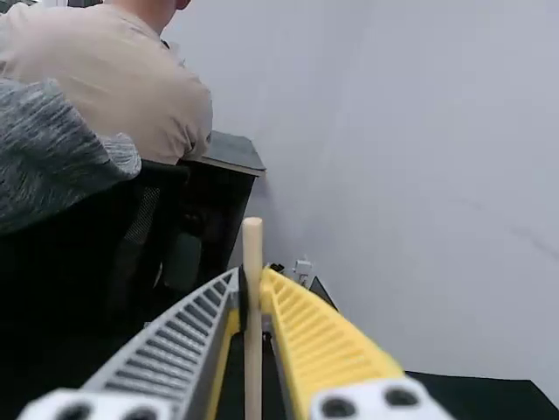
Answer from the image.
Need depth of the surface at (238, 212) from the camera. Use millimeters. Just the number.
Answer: 1506
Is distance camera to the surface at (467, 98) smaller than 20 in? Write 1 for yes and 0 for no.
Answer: 0
